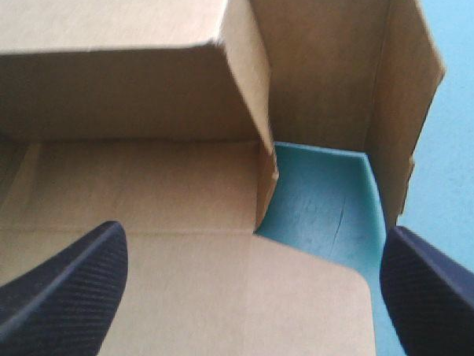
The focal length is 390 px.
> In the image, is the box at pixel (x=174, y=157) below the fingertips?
no
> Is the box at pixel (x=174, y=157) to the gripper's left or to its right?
left
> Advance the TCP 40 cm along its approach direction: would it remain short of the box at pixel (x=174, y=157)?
no
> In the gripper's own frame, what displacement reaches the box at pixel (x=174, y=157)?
8.4 cm left, 8.2 cm down, 28.1 cm forward
